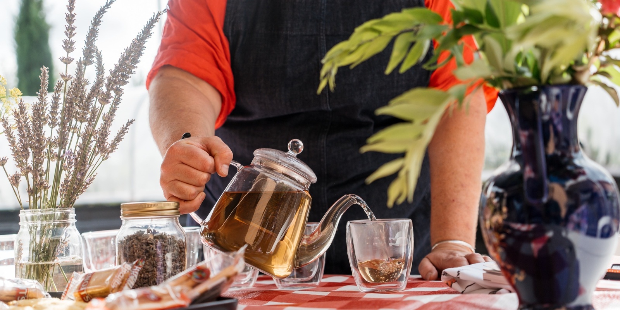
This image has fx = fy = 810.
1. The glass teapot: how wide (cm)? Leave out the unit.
20.2
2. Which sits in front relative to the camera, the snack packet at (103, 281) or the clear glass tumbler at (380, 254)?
snack packet
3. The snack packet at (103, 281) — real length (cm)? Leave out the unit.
9.4
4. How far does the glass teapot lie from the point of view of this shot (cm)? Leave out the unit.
99.0
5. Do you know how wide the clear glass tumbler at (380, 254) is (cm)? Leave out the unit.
8.3
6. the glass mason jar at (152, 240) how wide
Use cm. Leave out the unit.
8.3
